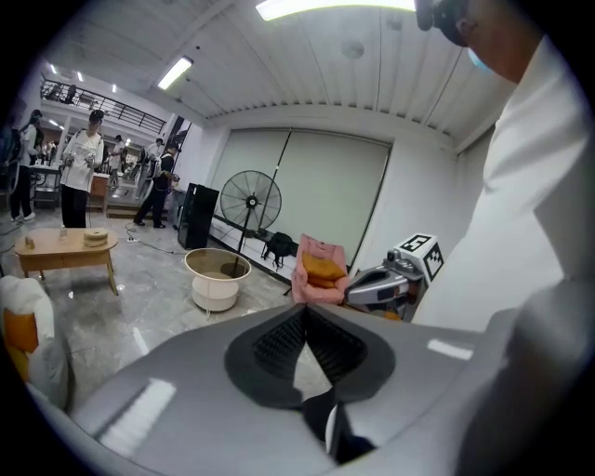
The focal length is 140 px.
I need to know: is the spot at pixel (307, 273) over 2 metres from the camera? No.
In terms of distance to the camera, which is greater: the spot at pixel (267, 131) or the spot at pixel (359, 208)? The spot at pixel (267, 131).
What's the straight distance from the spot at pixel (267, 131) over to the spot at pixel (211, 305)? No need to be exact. Approximately 3.2 metres.
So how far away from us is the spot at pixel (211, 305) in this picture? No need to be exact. Approximately 1.0 metres.
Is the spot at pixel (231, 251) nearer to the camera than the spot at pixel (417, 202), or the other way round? The spot at pixel (417, 202).
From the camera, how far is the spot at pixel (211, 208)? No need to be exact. Approximately 2.1 metres.
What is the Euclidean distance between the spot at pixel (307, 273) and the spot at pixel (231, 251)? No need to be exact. Approximately 1.8 metres.
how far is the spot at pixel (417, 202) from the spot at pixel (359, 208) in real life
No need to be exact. Approximately 0.8 metres.
